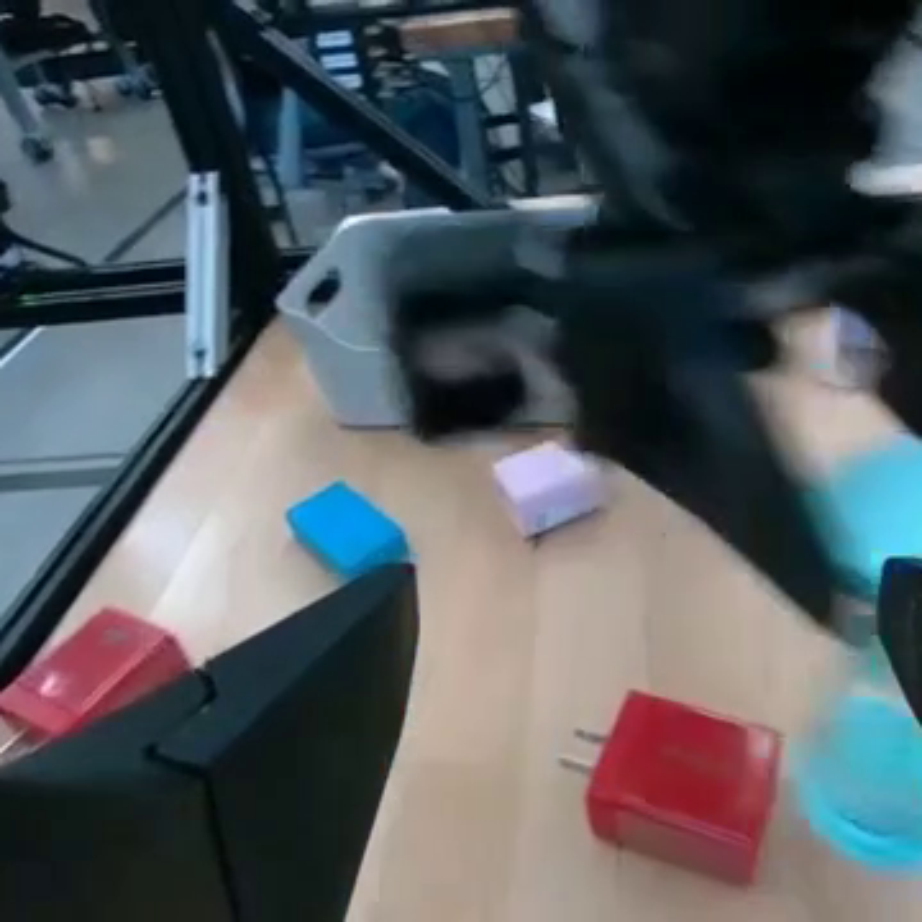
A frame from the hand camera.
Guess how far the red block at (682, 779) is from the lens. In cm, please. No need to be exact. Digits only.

27

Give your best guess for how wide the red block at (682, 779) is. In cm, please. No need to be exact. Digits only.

6

